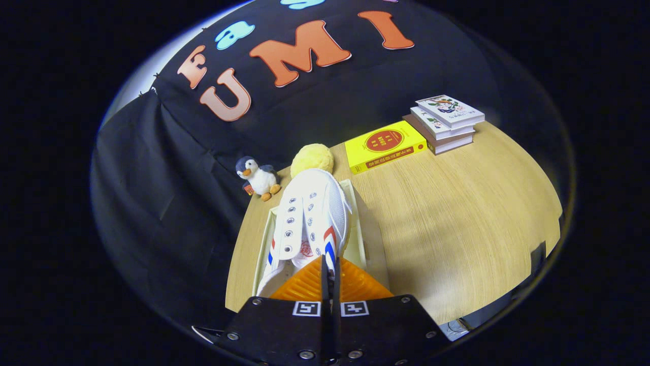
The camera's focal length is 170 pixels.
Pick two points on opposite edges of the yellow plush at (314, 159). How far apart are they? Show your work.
Real size ≈ 14.9 cm
Opposite edges: (292, 162), (334, 157)
Size in pixels = √((334 - 292)² + (162 - 157)²) = 42 px
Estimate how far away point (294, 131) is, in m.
0.808
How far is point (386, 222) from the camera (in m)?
0.375
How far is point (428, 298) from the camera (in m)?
0.205
